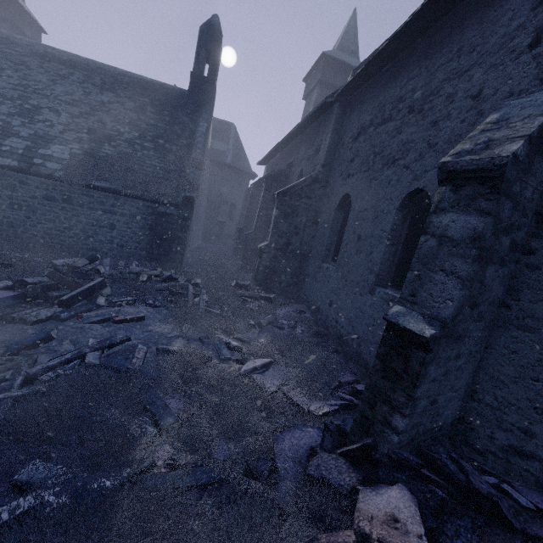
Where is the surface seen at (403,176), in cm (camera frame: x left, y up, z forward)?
(-262, 188, 540)

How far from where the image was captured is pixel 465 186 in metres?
2.95

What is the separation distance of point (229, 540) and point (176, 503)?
1.81 feet

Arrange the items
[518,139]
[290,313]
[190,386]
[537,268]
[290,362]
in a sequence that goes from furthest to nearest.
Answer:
[290,313]
[290,362]
[190,386]
[537,268]
[518,139]

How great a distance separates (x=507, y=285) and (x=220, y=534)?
4188mm

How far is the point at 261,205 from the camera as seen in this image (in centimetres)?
1312

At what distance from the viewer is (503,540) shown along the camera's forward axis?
2637 millimetres

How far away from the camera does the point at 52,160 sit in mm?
9828

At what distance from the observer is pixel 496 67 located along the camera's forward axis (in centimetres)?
385

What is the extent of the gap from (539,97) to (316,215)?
6.30 metres

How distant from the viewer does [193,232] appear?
18.5 m

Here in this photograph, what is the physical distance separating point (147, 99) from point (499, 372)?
55.7 ft

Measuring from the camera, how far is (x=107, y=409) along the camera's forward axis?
3.18 meters

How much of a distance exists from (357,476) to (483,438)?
1988 millimetres

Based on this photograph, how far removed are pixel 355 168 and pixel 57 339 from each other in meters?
7.83

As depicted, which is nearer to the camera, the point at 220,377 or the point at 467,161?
the point at 467,161

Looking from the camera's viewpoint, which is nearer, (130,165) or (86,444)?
(86,444)

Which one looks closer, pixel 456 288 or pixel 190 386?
pixel 456 288

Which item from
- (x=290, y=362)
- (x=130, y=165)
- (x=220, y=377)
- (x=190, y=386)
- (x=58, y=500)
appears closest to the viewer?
(x=58, y=500)

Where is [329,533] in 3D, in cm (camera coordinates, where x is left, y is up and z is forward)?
(-52, -234, 243)

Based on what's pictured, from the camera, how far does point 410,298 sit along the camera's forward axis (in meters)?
3.26

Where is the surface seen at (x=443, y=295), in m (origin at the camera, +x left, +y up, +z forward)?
(-1.87, -0.26, 2.95)

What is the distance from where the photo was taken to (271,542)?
7.68 feet
